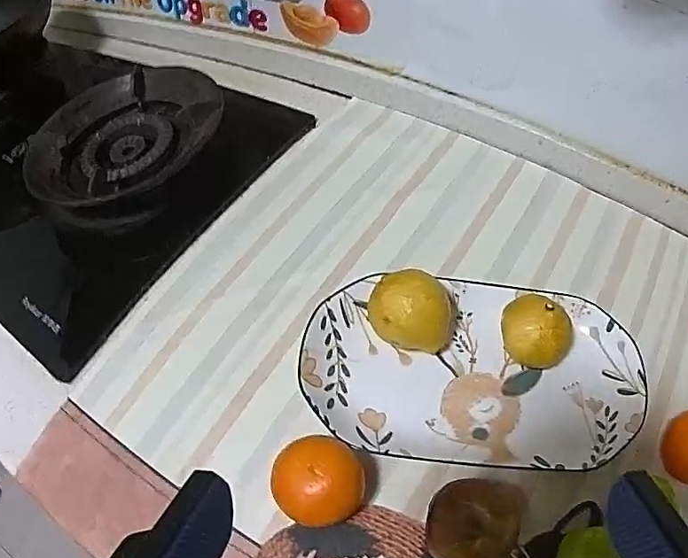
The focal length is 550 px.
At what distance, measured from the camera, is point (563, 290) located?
47.4 centimetres

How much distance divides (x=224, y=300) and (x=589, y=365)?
32.4cm

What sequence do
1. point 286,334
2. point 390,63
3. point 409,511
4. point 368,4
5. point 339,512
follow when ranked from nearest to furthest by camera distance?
point 339,512
point 409,511
point 286,334
point 368,4
point 390,63

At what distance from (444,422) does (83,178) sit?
18.38 inches

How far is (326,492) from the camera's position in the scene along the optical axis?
1.113ft

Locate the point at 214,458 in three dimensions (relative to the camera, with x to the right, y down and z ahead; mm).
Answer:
(-104, 137, 400)

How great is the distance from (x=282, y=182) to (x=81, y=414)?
30.9cm

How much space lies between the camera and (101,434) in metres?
0.414

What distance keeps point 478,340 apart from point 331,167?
0.255 metres

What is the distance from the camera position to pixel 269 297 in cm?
48.5

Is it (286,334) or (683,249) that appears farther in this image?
(683,249)

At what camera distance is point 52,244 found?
539 mm

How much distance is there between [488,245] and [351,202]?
0.144 metres

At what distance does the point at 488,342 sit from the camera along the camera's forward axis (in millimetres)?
438

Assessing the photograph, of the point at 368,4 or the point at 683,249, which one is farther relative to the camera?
the point at 368,4

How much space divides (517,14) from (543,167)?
180 millimetres

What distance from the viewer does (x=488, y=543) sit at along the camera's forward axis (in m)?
0.302

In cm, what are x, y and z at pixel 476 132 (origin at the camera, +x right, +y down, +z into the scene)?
(14.7, -17.0, 59.4)

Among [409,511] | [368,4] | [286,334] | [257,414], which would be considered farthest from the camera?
[368,4]

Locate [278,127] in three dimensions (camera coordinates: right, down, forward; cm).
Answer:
(-8.0, -18.0, 62.7)

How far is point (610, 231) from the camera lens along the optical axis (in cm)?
51.6

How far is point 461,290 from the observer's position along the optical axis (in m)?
0.452

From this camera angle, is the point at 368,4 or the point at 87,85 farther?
the point at 87,85
